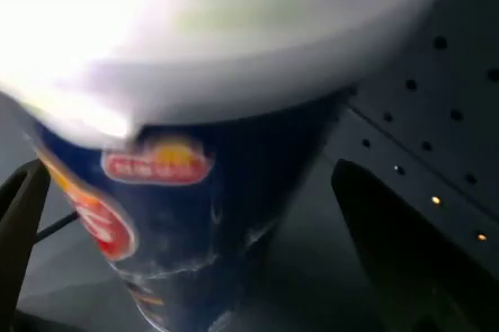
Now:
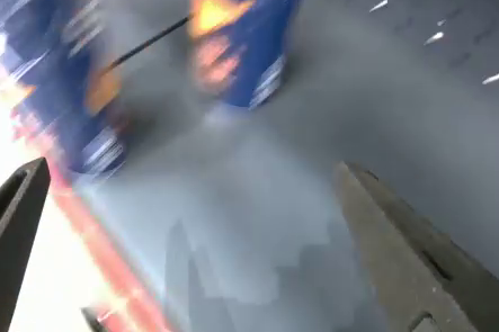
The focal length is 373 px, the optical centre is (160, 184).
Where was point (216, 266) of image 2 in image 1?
out of view
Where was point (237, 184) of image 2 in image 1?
out of view
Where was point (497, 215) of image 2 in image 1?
out of view
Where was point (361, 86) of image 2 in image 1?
[351, 309]
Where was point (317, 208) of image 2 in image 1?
out of view
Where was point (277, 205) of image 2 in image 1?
out of view
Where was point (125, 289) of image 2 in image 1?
out of view
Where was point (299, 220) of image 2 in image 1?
out of view
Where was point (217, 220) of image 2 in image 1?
out of view
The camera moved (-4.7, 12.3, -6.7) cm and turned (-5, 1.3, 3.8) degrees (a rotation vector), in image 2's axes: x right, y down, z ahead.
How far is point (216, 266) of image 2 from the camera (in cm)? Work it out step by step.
Same point in image 1: out of view, so can't triangulate
Estimated depth ≈ 23.4 cm
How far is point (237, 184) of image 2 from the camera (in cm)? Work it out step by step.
Same point in image 1: out of view, so can't triangulate
Estimated depth ≈ 25.9 cm
